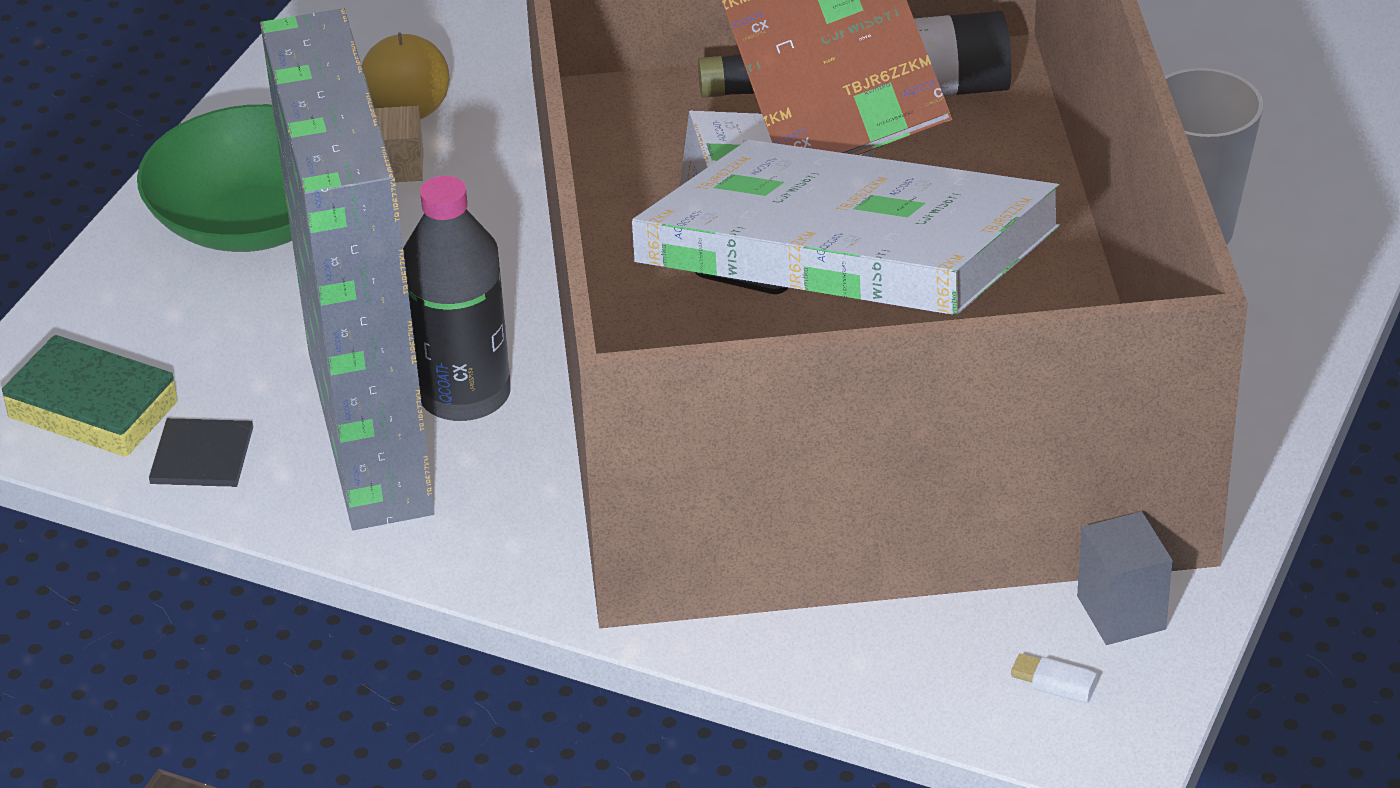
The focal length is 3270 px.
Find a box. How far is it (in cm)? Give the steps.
Position in the image: (349, 266)
Opposite edges: (314, 13), (389, 523)
Apparent size = √((389 - 314)² + (523 - 13)²) = 515 px
True size ≈ 33.5 cm
Distance = focal length · true size / apparent size = 3270 · 33.5 / 515 = 212.7 cm
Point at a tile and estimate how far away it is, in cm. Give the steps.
Position in the image: (201, 452)
Opposite edges: (157, 450), (245, 453)
Apparent size = √((245 - 157)² + (453 - 450)²) = 88 px
True size ≈ 6.0 cm
Distance = focal length · true size / apparent size = 3270 · 6.0 / 88 = 223.0 cm
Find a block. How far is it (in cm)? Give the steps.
Position in the image: (402, 141)
Opposite edges: (396, 107), (404, 181)
Apparent size = √((404 - 396)² + (181 - 107)²) = 74 px
True size ≈ 5.6 cm
Distance = focal length · true size / apparent size = 3270 · 5.6 / 74 = 247.5 cm
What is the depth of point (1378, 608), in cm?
298.3
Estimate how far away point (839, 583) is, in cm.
207.1
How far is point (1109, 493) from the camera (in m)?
2.044
